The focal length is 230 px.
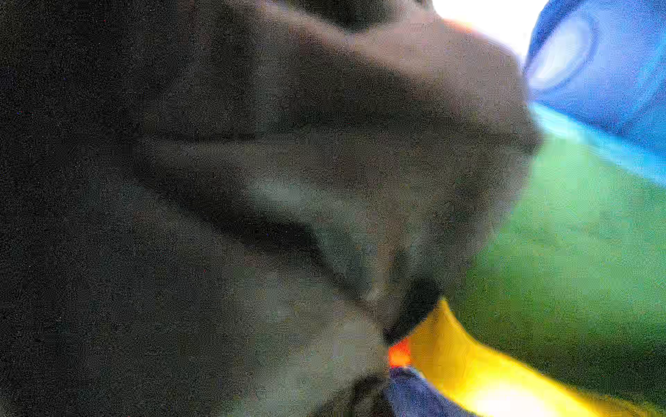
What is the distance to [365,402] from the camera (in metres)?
0.061

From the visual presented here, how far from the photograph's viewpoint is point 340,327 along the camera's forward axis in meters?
0.055

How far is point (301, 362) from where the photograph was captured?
4.9cm

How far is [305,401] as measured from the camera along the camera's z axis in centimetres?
4.8

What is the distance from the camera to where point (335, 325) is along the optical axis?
0.055 meters

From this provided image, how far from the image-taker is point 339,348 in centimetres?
5.3

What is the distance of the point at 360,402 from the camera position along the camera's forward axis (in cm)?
6.0

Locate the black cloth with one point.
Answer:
(252, 180)

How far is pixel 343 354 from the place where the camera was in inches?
2.09
